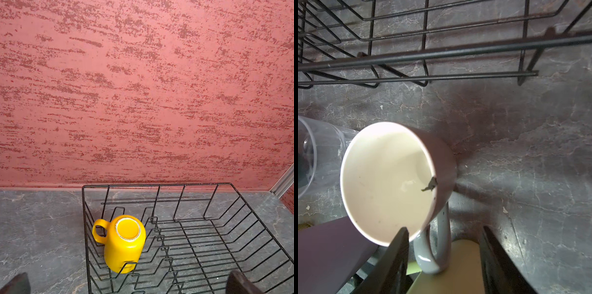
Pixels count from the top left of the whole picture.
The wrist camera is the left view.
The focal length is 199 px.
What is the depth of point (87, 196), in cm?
60.9
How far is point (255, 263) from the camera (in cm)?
56.1
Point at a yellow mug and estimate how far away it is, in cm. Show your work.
Location: (123, 242)
Opposite edges: (104, 250), (145, 231)
Size in the image = √((145 − 104)² + (250 − 231)²) = 45 px
True size ≈ 9.2 cm
Depth = focal length × true size / size in the image = 199 × 9.2 / 45 = 40.7 cm
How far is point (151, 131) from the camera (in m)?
0.565
